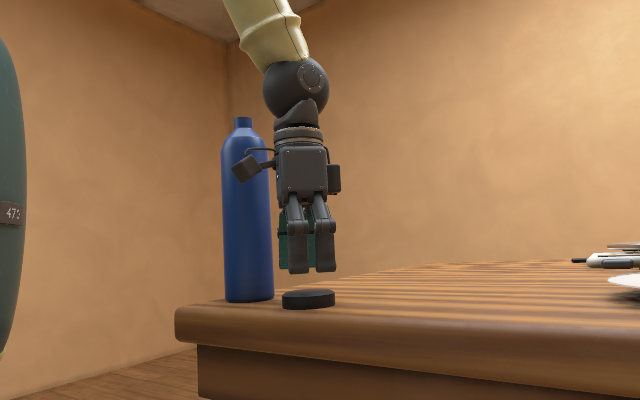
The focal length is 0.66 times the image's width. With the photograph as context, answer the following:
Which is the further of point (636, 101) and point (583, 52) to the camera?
point (583, 52)

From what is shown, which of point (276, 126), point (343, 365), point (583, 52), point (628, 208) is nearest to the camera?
point (343, 365)

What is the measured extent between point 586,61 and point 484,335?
2875 millimetres

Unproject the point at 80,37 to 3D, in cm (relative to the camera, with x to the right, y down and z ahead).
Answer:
(-181.5, -123.2, 323.9)

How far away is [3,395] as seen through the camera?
2.605 metres

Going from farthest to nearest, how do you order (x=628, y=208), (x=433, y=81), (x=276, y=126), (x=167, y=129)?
(x=167, y=129), (x=433, y=81), (x=628, y=208), (x=276, y=126)

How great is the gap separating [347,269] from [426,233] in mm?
742

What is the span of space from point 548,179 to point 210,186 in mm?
2877

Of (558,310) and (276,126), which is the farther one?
(276,126)

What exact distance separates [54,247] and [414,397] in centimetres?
317.1

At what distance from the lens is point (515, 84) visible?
112.07 inches

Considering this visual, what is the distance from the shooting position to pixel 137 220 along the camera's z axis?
3458 millimetres

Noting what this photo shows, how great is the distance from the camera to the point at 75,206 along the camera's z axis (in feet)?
10.084

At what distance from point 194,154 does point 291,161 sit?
12.172 ft

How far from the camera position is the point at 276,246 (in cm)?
395.8

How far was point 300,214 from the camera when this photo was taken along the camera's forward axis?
474 mm

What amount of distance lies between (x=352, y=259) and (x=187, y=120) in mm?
2000

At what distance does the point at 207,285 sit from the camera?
3.964 m

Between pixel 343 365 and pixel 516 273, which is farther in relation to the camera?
pixel 516 273

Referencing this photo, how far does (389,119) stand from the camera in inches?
132.51

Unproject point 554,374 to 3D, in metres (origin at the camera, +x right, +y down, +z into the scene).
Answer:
(0.181, 0.135, 0.330)

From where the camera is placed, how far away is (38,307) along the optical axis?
2.811 m

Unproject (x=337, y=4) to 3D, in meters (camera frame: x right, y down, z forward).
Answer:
(0.152, -1.699, 3.715)
